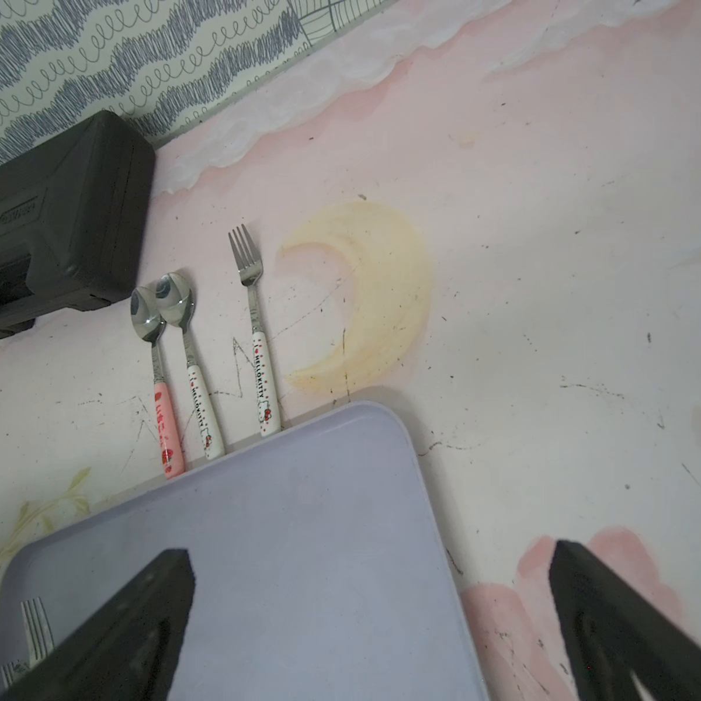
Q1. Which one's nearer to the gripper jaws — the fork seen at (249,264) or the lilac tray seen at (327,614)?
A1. the lilac tray

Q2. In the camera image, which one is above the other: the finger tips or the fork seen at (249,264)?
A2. the fork seen at (249,264)

